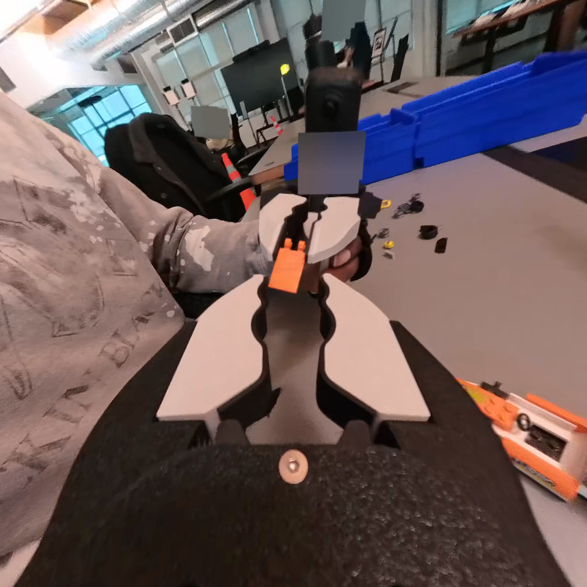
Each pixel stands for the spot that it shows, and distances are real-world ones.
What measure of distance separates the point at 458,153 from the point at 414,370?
617 millimetres

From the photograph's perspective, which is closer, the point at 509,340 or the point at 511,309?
the point at 509,340

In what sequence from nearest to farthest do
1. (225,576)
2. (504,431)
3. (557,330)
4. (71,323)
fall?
(225,576), (504,431), (557,330), (71,323)

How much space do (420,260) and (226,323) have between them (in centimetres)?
30.3

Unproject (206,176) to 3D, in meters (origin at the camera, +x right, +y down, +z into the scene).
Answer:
(-0.422, -0.570, 1.199)

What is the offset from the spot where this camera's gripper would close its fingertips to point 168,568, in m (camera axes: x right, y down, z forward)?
(-0.019, 0.051, -0.106)

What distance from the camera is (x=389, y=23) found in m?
4.963

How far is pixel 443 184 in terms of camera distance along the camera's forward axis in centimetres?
45.7

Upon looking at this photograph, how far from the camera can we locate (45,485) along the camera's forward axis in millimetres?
193

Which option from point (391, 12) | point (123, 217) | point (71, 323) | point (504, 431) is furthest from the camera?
point (391, 12)

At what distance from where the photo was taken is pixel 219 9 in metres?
4.627

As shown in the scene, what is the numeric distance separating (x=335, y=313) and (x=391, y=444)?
0.048m

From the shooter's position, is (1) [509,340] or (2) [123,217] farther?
(2) [123,217]

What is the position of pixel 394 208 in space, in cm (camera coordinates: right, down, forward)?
(18.3, -15.3, 44.5)

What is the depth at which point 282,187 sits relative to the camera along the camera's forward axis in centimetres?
23.7

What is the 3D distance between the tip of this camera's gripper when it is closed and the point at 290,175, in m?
0.494

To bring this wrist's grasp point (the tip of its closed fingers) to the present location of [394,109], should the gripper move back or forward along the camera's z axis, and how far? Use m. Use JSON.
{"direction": "forward", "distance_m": 0.463}

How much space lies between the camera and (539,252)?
26.9 cm

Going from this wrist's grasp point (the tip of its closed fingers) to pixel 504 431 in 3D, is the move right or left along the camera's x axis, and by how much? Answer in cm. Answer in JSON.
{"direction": "right", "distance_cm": 13.7}

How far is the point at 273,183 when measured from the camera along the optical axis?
0.789 m

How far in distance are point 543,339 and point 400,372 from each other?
0.708 feet

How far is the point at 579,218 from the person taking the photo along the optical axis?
0.287 meters

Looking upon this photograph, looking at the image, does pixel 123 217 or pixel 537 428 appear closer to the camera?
pixel 537 428

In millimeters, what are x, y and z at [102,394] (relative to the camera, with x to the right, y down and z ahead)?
(-183, 97, 236)

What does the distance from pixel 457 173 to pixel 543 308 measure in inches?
14.12

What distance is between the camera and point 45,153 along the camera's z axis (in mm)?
249

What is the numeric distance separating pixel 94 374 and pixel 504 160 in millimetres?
690
